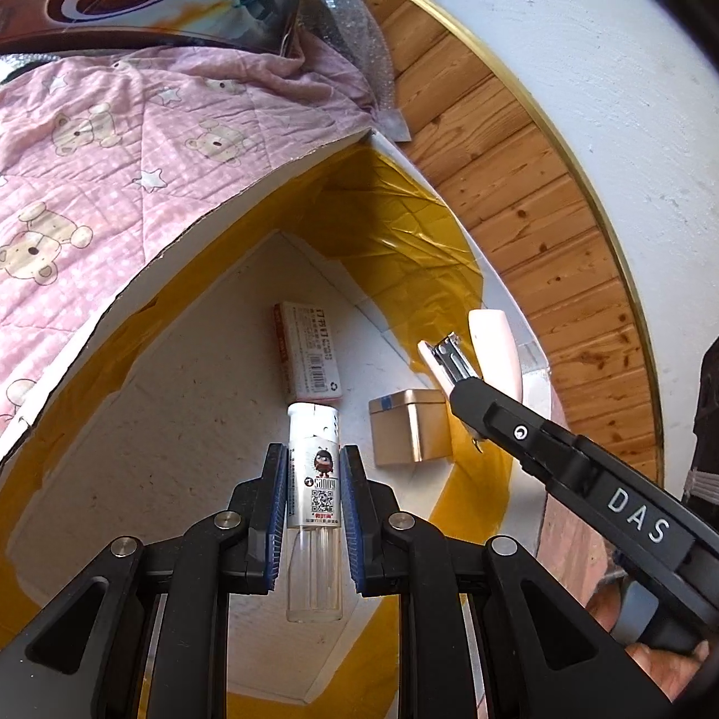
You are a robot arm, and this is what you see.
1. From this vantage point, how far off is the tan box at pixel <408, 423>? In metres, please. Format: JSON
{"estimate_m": 0.224}
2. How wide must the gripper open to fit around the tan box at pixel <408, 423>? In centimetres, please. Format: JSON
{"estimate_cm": 5.8}
